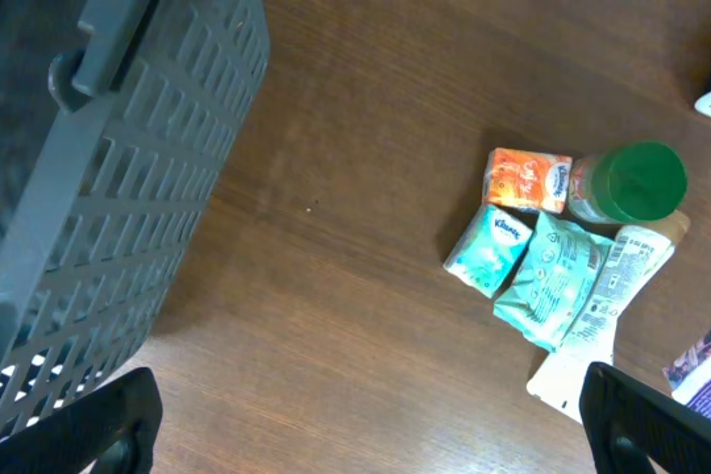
Is the crinkled packet located at [540, 303] sitting left or right of the fingertips? Answer: right
Does the grey basket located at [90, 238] lie on the left-hand or right-hand side of the gripper? Answer: left
How far ahead along the tool axis is the grey basket from the TCP? I need it in centimeters. A rough figure will do. Leave out the unit. Answer: 12
How far is the crinkled packet located at [540, 303] in front of your fingers, counting only the direction they point? I need it in centimeters. A rough figure will do. Leave out the unit. Answer: 25
